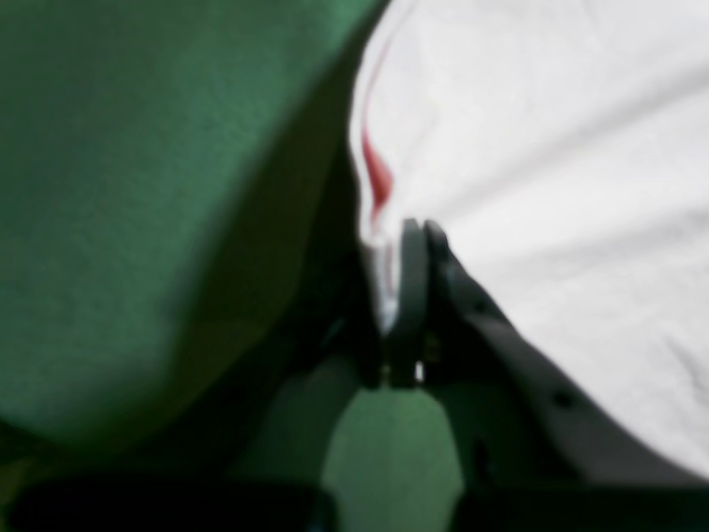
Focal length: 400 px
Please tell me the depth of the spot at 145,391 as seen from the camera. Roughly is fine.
4 inches
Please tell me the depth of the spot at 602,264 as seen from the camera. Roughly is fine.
6 inches
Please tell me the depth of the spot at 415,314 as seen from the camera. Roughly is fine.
4 inches
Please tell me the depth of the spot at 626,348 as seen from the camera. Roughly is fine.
6 inches
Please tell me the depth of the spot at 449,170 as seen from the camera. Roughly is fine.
5 inches
